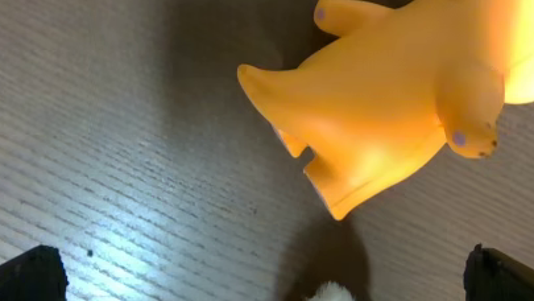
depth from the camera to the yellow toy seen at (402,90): 152 mm
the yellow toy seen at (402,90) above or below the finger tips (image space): Above
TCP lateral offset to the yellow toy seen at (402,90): Right by 51 mm
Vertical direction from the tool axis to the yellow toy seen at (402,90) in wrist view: Up
